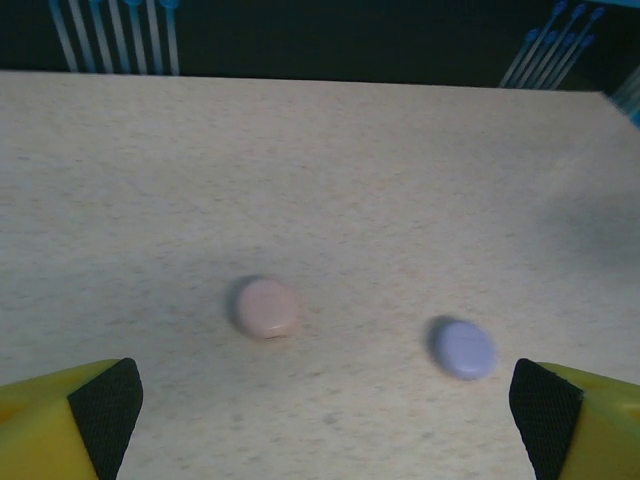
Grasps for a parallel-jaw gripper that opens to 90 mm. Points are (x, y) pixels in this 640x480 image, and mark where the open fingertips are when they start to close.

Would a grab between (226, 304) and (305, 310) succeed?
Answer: Yes

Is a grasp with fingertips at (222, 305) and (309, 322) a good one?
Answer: Yes

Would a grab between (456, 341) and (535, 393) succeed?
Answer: No

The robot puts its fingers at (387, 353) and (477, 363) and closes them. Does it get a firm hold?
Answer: No

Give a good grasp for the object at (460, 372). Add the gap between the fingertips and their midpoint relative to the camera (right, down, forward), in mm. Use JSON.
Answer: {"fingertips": [[434, 318], [491, 388]], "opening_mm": 69, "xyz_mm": [118, 94, 323]}

